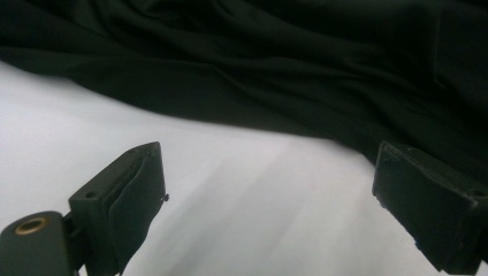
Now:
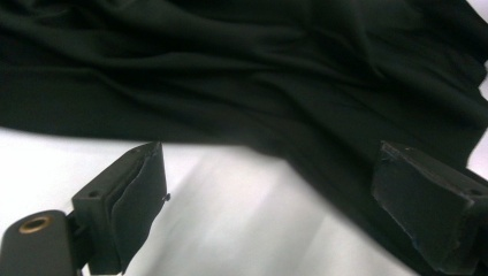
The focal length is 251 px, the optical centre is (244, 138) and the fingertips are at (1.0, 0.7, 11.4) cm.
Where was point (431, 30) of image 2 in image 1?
out of view
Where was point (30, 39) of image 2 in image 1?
[158, 39]
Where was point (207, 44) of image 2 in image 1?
[302, 53]
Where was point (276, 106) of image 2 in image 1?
[359, 109]
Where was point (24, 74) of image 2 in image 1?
[155, 66]
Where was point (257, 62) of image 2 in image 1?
[345, 71]
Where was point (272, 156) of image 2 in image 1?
[353, 150]
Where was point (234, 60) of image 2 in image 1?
[323, 68]
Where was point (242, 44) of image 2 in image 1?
[331, 56]
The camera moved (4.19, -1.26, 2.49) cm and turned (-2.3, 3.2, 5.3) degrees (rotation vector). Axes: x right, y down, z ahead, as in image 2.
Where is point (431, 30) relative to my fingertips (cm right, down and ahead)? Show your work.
Same point in image 1: out of view, so can't triangulate
Depth by eye ≈ 17.6 cm
Right of the camera ≈ 13.3 cm
Down from the camera ≈ -7.7 cm
Offset = (right, down, depth) - fingertips = (13.3, -7.7, 17.6) - (1.0, 0.7, 11.4) = (12.3, -8.4, 6.2) cm
If I closed now, would that point be between the fingertips? no
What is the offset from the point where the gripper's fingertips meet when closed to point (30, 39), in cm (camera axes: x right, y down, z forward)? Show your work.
Same point in image 1: (158, 39)
Lens distortion: small
With the camera's turn undone = (158, 39) rotated by (2.3, -3.2, -5.3) degrees = (131, 34)
Disparity in x = 131 - 30 = 101 px
Pixels from centre = 131 - 244 = -113 px
Depth = (focal length * move right - pixels from centre * move ahead) / disparity = (251 * 4.19 - (-113) * 2.49) / 101 = (1051.69 - (-281.37)) / 101 = 1333.06 / 101 = 13.2 cm
Right of the camera ≈ -11.4 cm
Down from the camera ≈ -5.3 cm
Offset = (right, down, depth) - fingertips = (-11.4, -5.3, 13.2) - (1.0, 0.7, 11.4) = (-12.4, -6.0, 1.8) cm
If I closed now, would that point be between the fingertips? no
